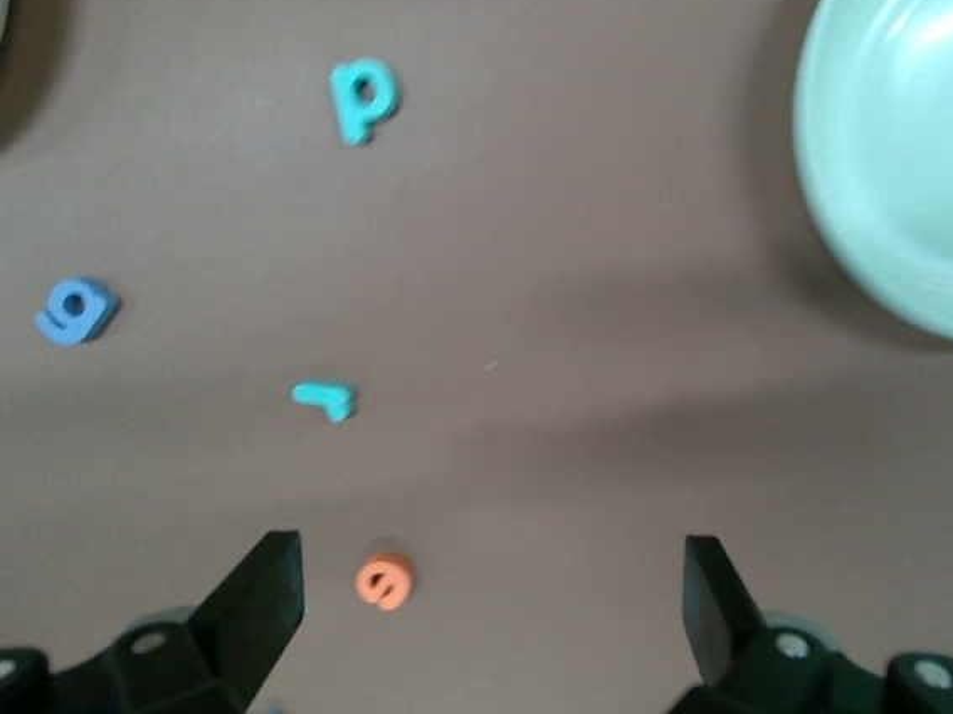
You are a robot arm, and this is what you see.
Prompt: How much do I need to move up or down, in my own frame, to center the gripper on the green plate at column 935, row 88?
Response: up by 5.5in

Prompt: How deep is the green plate at column 935, row 88 relative to the fingertips, in the gripper's pointing direction?
Response: roughly 4.7in

Prompt: Left/right offset of the green plate at column 935, row 88 with respect to the end effector?
Response: right by 6.9in

